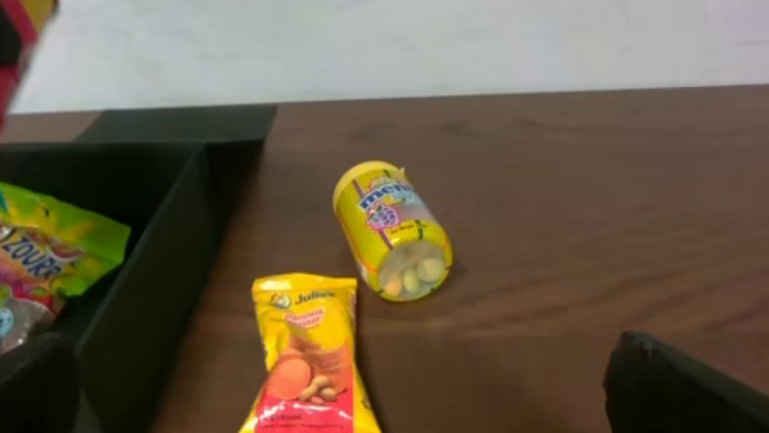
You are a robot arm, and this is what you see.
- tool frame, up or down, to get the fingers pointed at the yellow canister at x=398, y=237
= down
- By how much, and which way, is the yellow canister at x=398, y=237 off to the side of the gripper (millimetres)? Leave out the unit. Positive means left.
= -34
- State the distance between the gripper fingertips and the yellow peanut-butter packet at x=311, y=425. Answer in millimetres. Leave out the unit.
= 173
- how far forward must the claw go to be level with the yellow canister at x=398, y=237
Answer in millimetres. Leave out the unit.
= 197
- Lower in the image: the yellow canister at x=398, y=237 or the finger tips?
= the finger tips
